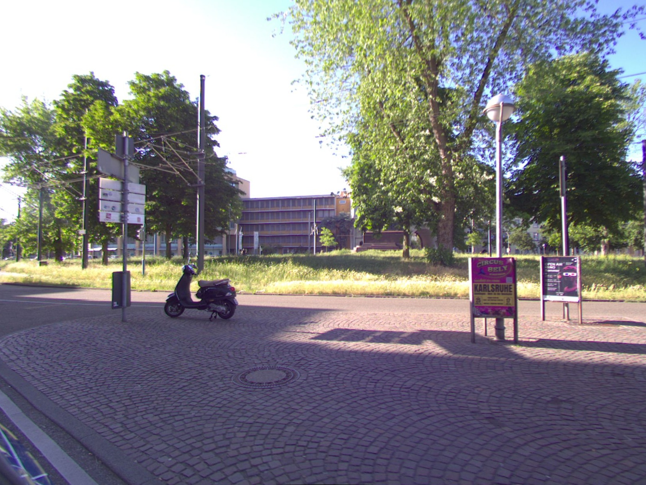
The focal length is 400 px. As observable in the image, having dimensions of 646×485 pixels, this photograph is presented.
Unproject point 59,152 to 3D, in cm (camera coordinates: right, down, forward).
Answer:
(-2118, -704, 3249)

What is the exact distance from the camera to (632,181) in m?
23.8

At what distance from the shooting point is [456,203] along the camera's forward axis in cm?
2023

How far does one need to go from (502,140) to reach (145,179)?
25.4 m

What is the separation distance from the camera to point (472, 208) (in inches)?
856

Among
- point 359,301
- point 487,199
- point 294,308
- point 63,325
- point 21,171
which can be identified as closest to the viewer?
point 63,325

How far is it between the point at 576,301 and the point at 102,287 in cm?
2084

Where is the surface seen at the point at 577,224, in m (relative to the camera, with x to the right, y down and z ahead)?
(18.07, -1.21, 28.47)

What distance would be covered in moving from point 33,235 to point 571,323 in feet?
153

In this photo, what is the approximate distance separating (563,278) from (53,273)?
108ft

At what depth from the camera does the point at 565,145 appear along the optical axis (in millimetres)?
24631

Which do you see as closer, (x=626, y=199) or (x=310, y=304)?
(x=310, y=304)

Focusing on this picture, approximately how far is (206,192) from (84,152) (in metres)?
12.8

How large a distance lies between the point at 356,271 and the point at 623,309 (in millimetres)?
12951

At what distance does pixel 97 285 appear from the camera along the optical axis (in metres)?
22.0

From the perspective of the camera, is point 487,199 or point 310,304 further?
point 487,199

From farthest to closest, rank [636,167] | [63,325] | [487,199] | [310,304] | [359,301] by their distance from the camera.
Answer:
1. [636,167]
2. [487,199]
3. [359,301]
4. [310,304]
5. [63,325]

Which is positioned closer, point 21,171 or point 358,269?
point 358,269

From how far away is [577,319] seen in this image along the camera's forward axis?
8052mm

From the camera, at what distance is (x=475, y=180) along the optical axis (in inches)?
729

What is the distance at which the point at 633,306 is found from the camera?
1167 cm

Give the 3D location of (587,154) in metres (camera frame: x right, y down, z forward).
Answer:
(16.97, -5.46, 25.67)

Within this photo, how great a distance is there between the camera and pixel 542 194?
28031mm
